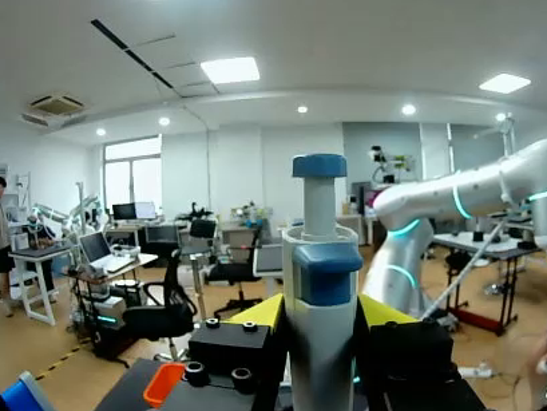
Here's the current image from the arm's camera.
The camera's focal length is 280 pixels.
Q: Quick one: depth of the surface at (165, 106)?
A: 3.76 metres.
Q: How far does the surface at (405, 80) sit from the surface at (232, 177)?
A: 3.44 metres.
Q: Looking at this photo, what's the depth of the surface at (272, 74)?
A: 3.21 metres.
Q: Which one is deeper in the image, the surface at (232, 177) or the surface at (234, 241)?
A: The surface at (232, 177).
